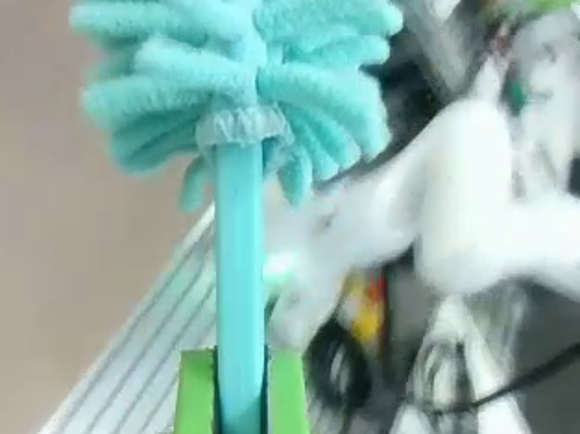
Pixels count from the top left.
How far away from the viewer does the spot at (490, 45) sit?
[A] 81.5 inches
[B] 182.7 inches
[C] 122.0 inches
[D] 273.5 inches
-> [A]
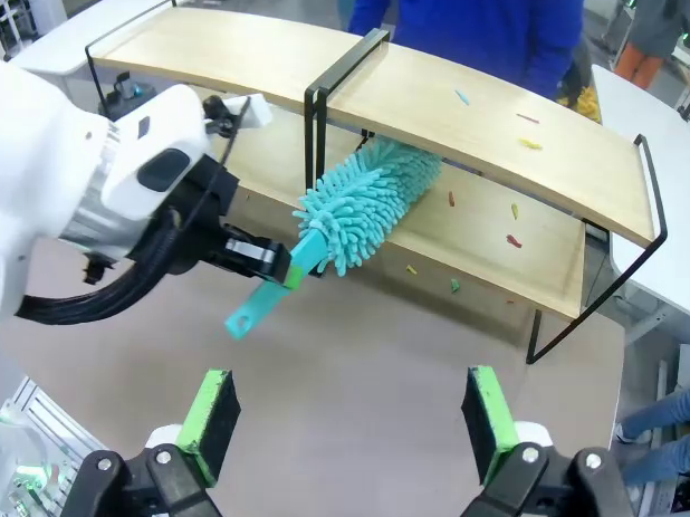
How far away from the viewer does the duster near (366, 210) sit?
[A] 4.9 inches
[B] 32.7 inches
[C] 9.3 inches
[D] 17.4 inches
-> [D]
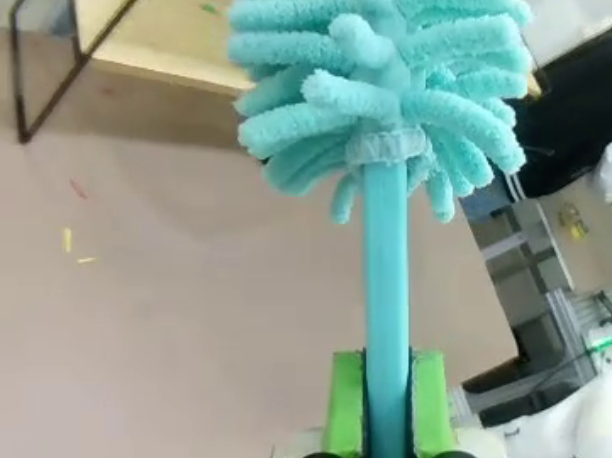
How far away from the viewer does the shelves near (160, 5) sit?
[A] 26.8 inches
[B] 13.5 inches
-> [A]
